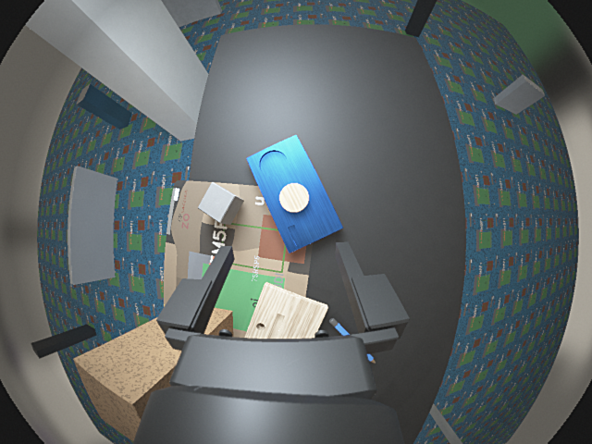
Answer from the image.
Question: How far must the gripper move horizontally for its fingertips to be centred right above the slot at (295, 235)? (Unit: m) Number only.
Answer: 0.01

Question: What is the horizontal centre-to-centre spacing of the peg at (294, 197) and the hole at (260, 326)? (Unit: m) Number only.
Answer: 0.22

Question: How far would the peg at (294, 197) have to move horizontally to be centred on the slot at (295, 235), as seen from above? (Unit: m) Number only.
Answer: 0.06

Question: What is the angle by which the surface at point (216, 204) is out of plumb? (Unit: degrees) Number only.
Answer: 90

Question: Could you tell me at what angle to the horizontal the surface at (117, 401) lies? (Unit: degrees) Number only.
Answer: 0

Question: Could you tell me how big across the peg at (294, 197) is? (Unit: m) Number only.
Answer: 0.04

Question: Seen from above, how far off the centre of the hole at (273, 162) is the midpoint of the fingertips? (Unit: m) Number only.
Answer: 0.13

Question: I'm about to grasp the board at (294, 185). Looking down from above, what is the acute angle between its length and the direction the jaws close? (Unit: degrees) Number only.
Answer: 67

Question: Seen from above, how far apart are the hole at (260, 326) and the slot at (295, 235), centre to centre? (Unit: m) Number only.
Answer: 0.16

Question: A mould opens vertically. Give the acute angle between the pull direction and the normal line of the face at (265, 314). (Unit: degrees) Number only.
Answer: 0

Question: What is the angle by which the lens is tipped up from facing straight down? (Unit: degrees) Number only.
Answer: 5

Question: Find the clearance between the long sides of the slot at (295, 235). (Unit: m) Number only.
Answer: 0.01

